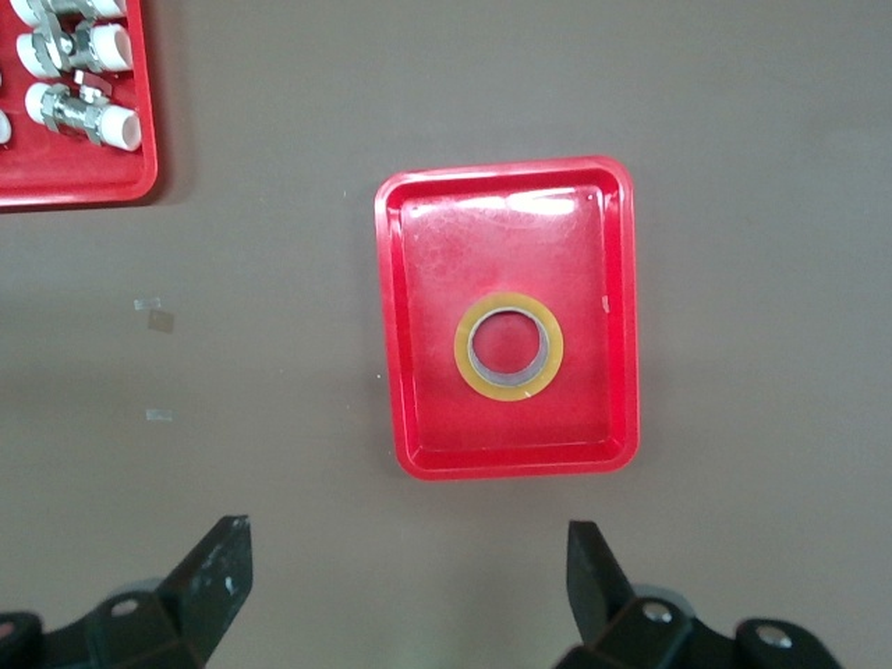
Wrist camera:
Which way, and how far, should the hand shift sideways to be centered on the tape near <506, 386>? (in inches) 3.0 inches to the right
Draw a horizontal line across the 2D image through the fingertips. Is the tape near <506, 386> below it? no
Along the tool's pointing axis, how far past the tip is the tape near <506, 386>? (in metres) 0.409 metres
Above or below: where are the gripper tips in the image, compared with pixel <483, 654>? above
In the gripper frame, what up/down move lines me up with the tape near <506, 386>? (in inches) 1.6 inches down
